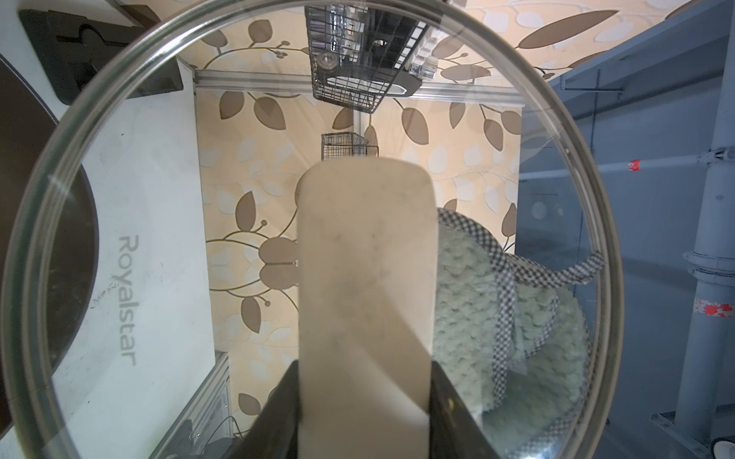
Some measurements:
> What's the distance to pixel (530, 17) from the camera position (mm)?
Approximately 452mm.
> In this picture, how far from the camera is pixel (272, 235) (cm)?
Approximately 76.0cm.
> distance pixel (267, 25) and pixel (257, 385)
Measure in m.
Approximately 0.900m.
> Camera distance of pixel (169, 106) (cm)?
Approximately 52.3cm.
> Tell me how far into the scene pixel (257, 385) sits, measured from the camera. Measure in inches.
Approximately 31.8in.
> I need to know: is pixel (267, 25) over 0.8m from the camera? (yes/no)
No.
